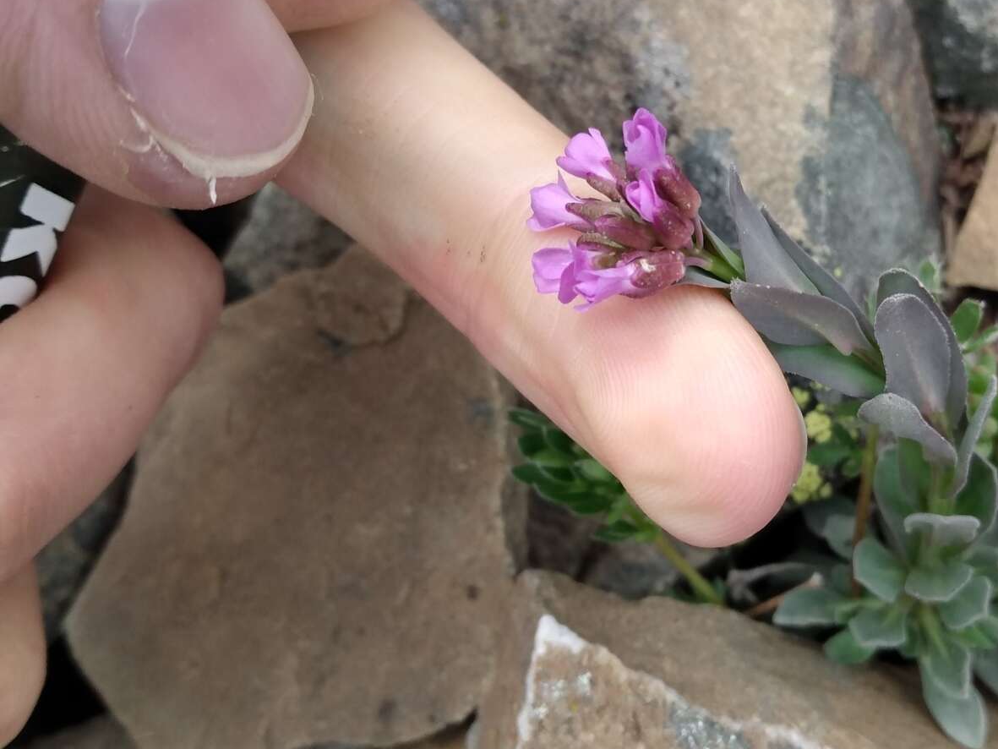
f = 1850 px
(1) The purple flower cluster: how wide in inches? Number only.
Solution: 0.5
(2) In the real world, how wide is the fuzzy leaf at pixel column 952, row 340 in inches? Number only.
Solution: 0.2
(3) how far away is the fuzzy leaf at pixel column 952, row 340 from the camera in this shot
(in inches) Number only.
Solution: 5.1
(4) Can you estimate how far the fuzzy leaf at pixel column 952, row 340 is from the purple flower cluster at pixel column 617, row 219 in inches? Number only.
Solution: 1.0
